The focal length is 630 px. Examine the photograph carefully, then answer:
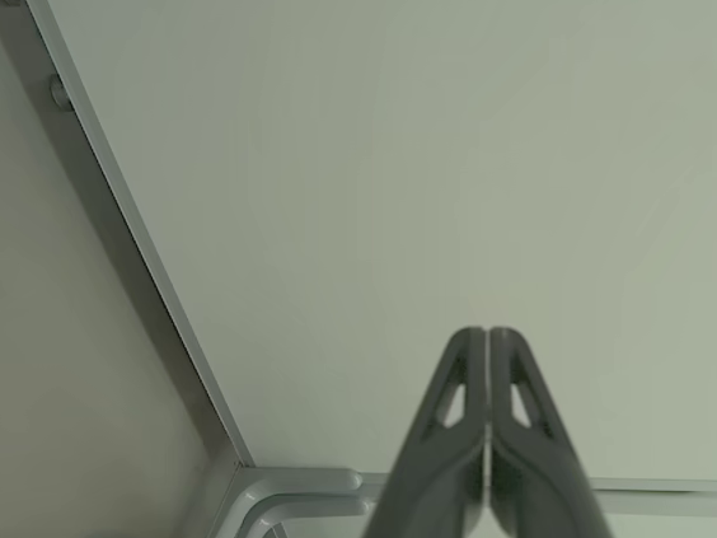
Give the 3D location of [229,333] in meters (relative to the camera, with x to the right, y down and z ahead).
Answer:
(-0.154, 0.080, 0.793)

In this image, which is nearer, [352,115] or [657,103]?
[657,103]

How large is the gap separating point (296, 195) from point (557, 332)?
1.057ft

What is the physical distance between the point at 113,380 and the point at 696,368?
69.0cm

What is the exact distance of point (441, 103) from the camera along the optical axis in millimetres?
571

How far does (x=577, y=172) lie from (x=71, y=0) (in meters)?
0.48

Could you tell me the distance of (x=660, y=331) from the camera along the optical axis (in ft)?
2.11

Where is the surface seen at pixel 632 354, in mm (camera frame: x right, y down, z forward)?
(314, 96, 668)

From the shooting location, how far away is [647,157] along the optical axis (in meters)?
0.54

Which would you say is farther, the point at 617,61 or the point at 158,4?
the point at 158,4

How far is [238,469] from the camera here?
95.9 cm

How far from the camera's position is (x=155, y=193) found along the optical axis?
701 millimetres

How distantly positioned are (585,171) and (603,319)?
7.11 inches

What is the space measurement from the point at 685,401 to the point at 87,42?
736 millimetres

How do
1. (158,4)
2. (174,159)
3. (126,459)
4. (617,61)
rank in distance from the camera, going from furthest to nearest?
(126,459), (174,159), (158,4), (617,61)

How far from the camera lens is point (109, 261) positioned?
31.47 inches

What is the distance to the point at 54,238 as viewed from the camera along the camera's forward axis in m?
0.71

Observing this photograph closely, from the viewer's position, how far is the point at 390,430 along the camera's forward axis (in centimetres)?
82.7

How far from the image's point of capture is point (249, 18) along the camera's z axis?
1.883 feet

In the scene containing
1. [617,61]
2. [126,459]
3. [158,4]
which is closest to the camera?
[617,61]

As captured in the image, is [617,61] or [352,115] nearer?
[617,61]

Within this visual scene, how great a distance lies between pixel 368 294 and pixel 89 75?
0.34m

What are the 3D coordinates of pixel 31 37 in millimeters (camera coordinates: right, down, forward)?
(-329, -235, 702)
